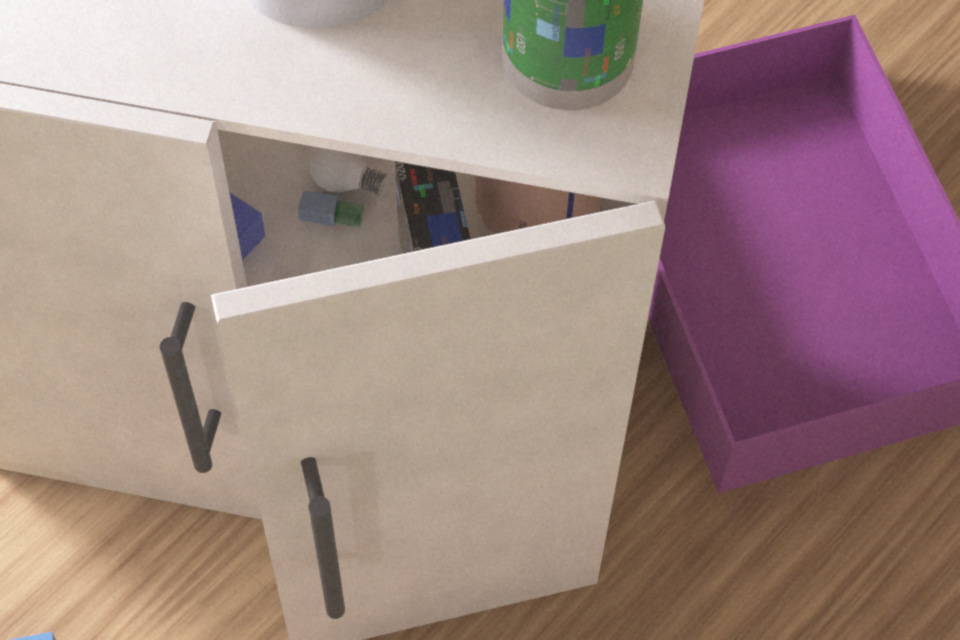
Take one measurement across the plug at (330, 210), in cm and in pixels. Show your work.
Real size ≈ 3.7 cm
Opposite edges: (299, 204), (362, 216)
Size in pixels = √((362 − 299)² + (216 − 204)²) = 64 px
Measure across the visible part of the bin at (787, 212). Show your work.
Real size ≈ 30.9 cm
Opposite edges: (739, 43), (856, 453)
Size in pixels = √((856 − 739)² + (453 − 43)²) = 426 px
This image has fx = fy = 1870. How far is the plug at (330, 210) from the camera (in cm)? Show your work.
Depth = focal length × real size / size in pixels = 1870 × 3.7 / 64 = 108.1 cm
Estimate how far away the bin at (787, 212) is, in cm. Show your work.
Depth = focal length × real size / size in pixels = 1870 × 30.9 / 426 = 135.6 cm
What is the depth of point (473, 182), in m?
1.097
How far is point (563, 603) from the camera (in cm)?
121.1
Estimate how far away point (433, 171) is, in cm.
100.9
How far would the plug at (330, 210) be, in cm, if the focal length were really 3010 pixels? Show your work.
Depth = focal length × real size / size in pixels = 3010 × 3.7 / 64 = 174.0 cm
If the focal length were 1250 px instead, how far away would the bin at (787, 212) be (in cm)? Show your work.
Depth = focal length × real size / size in pixels = 1250 × 30.9 / 426 = 90.7 cm
